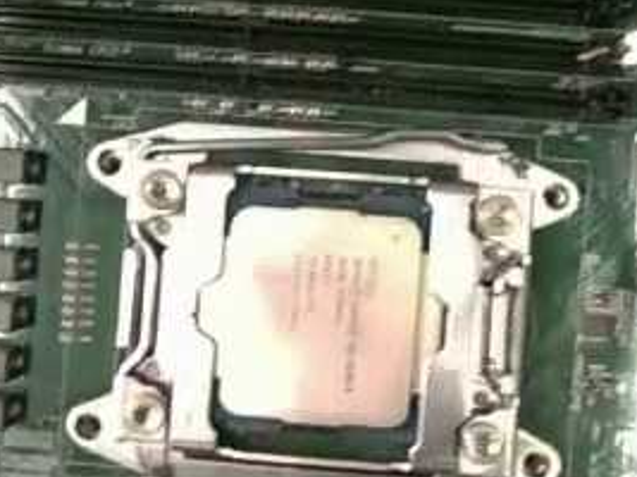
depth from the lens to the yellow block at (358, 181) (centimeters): not found
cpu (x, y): (313, 299)
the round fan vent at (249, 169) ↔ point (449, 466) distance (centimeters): not in this picture
